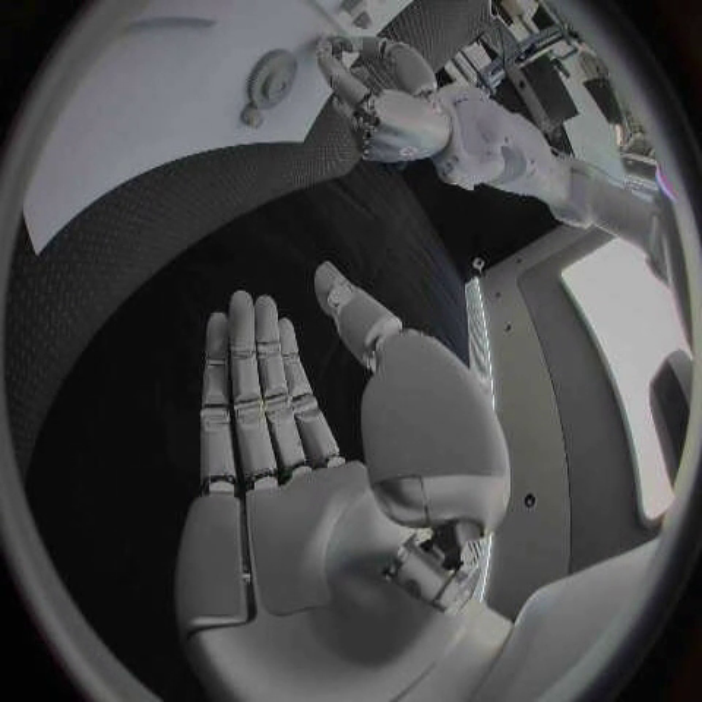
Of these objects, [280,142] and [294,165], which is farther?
[294,165]

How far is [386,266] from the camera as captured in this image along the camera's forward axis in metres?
1.345

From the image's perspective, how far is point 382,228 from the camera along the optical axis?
4.768 ft

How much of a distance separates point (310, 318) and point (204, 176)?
63.4cm

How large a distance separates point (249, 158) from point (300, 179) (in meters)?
0.220

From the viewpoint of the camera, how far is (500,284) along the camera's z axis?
227.5 centimetres

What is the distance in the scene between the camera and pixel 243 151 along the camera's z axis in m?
0.189

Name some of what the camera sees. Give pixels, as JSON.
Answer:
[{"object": "board", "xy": [132, 104]}]

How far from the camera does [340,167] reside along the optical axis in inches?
21.18

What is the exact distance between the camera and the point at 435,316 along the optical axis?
5.552ft

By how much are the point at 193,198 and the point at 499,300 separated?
3.113 meters

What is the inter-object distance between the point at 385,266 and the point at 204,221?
1.255 meters

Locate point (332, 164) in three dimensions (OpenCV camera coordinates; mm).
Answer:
(-39, -433, 473)

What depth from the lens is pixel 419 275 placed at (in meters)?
1.667

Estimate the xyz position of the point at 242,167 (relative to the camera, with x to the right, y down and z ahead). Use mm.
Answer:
(-149, -210, 211)

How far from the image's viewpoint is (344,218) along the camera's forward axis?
3.798ft

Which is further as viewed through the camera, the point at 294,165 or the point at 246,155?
the point at 294,165
